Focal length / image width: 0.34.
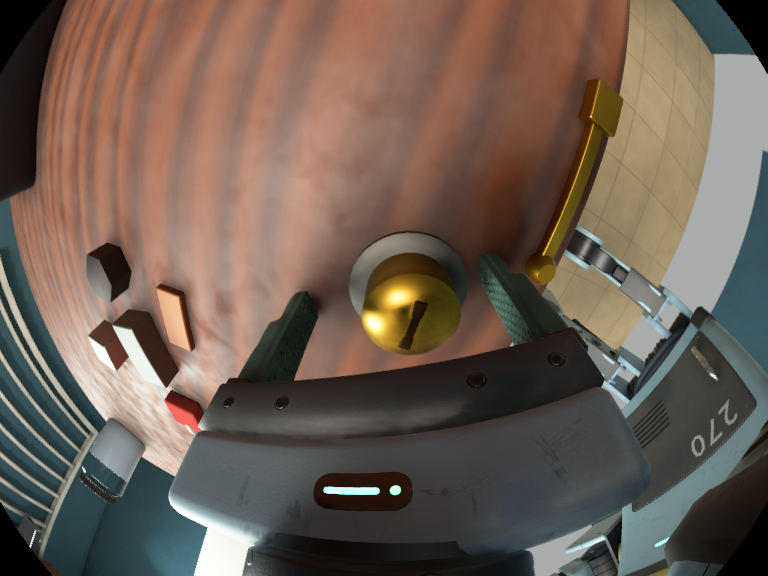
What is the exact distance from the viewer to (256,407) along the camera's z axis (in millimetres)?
63

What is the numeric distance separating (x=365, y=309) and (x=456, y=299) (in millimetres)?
42

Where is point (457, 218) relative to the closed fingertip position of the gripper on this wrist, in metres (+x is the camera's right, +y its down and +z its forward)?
(0.033, -0.036, -0.021)

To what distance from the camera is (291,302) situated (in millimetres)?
144

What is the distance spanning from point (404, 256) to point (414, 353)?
49mm

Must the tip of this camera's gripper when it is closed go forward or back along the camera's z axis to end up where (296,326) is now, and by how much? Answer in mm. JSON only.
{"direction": "back", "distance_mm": 20}

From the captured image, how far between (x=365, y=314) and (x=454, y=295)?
4.2 cm

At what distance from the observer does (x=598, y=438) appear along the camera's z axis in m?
0.032

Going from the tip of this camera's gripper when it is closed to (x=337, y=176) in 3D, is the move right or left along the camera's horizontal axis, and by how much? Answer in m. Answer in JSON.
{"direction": "left", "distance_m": 0.029}

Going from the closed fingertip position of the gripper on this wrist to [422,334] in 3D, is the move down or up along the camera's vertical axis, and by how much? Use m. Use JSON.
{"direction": "down", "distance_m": 0.022}

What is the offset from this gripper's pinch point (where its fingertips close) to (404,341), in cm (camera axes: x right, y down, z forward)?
(0.4, 2.6, -2.9)

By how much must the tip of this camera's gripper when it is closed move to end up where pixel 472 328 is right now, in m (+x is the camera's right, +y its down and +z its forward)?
(0.052, 0.027, 0.013)

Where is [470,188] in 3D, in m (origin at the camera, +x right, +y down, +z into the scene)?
(0.044, -0.050, 0.123)

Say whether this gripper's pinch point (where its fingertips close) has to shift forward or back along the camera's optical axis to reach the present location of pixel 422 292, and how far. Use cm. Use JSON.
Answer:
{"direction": "back", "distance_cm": 4.0}

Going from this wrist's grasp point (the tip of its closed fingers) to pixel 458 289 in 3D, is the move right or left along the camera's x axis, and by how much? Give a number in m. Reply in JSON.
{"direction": "right", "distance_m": 0.036}

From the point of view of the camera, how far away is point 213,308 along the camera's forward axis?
0.166 meters

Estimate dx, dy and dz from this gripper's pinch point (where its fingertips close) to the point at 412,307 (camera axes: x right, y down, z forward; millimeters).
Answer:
(7, 9, -38)

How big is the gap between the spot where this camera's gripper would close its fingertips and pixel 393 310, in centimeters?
3.8

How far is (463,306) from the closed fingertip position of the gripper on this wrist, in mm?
45

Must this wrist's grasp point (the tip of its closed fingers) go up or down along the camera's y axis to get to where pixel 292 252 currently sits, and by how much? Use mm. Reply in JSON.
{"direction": "up", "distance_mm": 20}
